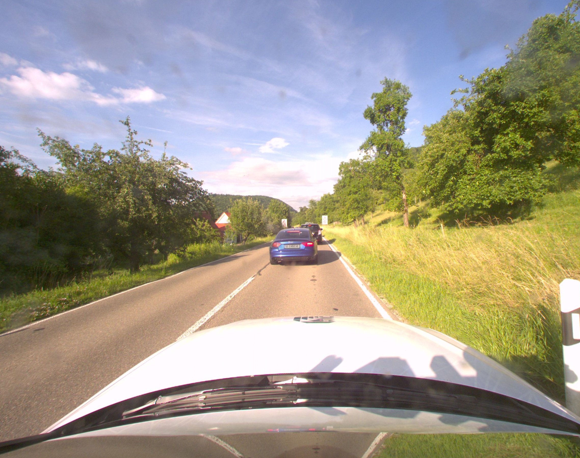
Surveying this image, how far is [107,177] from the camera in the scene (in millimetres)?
12536

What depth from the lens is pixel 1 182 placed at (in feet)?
25.4

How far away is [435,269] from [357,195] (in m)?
22.2

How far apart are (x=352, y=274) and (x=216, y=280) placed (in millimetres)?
3954

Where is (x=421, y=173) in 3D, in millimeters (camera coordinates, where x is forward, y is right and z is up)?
(12021, 6762, 2775)

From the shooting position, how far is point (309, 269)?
27.3 ft

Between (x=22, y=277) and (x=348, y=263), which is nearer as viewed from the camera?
(x=22, y=277)

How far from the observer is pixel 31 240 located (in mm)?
7130

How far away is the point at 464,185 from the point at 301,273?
27.5ft

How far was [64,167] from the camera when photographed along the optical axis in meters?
13.0

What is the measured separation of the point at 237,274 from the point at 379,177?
40.0 ft

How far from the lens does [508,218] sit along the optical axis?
1067cm

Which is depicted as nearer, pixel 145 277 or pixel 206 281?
pixel 206 281

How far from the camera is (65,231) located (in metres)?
9.43

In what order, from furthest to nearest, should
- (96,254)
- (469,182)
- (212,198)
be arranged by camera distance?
(212,198) > (96,254) > (469,182)

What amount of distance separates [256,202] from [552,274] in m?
32.1

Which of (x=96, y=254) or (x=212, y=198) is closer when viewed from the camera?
(x=96, y=254)

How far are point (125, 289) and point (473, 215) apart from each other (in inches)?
655

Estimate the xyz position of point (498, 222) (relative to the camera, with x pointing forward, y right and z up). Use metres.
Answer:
(10.73, 9.74, 0.29)

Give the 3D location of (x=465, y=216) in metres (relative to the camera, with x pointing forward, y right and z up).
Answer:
(14.13, 10.73, 0.76)

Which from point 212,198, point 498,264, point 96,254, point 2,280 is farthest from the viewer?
point 212,198

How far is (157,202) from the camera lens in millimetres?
13536

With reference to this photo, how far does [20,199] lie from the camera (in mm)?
7394
